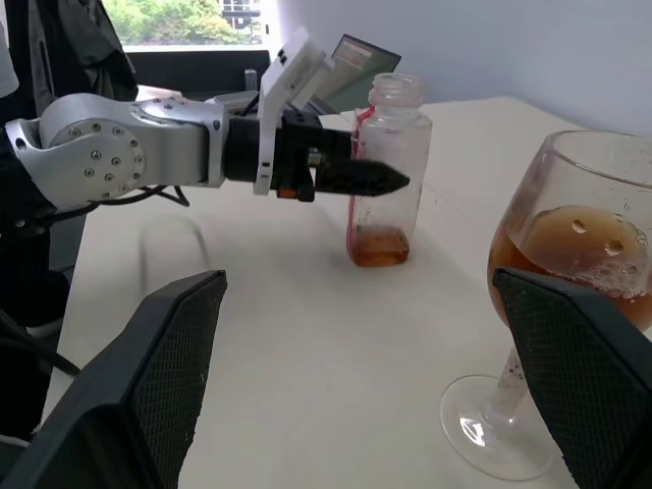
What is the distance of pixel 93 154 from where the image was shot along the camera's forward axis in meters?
0.255

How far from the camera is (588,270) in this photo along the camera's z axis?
0.472 feet

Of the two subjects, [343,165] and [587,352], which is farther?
[343,165]

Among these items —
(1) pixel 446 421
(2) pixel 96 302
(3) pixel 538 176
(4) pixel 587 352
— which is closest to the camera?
(4) pixel 587 352

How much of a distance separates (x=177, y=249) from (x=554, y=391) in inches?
13.74

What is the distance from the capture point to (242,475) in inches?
8.38

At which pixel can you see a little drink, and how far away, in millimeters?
(380, 245), 359 millimeters

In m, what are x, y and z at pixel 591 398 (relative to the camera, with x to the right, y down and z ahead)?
(0.047, 0.026, 0.068)

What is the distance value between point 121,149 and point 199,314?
220mm

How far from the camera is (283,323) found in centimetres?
30.3

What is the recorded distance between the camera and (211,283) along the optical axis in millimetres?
90

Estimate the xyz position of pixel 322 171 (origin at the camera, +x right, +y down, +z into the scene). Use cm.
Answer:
(0.3, -5.7, 30.8)

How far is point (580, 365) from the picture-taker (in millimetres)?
71

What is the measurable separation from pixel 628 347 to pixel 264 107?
10.23 inches

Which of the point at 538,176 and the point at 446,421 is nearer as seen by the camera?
the point at 538,176

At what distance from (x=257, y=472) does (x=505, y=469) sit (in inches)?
5.37

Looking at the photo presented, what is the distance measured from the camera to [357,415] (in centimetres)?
24.4

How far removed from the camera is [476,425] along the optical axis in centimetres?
24.1
